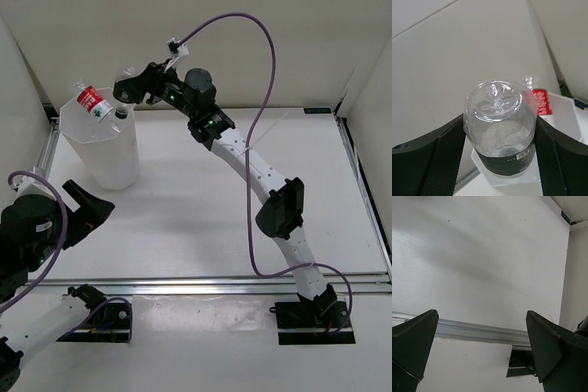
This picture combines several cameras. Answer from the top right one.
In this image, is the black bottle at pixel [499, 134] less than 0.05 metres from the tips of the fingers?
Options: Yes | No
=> Yes
